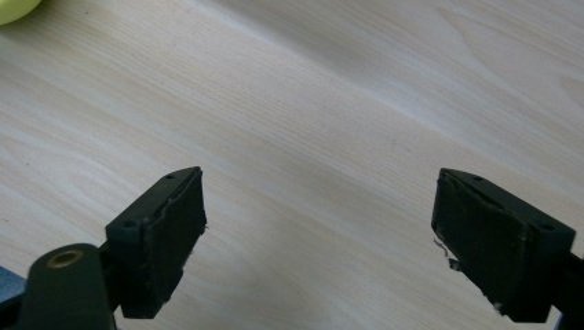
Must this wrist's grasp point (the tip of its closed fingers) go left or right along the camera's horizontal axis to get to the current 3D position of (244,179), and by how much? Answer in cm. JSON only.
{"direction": "left", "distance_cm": 3.7}

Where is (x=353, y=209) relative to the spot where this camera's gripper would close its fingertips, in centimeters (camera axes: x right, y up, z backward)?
(2.7, -2.0, -6.4)

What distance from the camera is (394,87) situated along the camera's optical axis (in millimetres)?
180

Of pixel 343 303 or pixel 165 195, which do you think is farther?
pixel 343 303

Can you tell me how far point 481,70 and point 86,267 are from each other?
21.3cm

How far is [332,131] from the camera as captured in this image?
0.178 metres

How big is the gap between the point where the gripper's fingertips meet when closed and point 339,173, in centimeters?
6.8

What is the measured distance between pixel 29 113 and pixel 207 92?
0.107 m

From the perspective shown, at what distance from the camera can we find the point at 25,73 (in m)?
0.179

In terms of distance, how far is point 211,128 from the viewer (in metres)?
0.178

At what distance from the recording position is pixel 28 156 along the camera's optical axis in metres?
0.177

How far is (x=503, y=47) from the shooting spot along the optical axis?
0.181 metres

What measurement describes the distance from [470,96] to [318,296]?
0.150 metres

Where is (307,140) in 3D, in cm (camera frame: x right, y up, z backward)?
(1.0, 1.4, -17.8)

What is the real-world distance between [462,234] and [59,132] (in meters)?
0.212

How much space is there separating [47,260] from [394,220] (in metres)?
0.160

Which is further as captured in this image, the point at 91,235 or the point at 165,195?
the point at 91,235

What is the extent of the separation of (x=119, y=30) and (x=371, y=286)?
0.707 feet

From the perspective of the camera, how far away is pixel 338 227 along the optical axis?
0.576 feet

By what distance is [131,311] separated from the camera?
0.227ft

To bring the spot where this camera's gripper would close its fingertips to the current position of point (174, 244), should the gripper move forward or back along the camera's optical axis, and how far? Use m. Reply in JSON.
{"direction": "back", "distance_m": 0.035}

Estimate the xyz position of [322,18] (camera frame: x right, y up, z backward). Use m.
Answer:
(0.019, 0.089, -0.182)

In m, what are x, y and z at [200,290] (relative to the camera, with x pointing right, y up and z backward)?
(-0.053, -0.074, -0.174)

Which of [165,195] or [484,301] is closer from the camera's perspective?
[165,195]

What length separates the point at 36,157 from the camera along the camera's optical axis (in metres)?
0.177
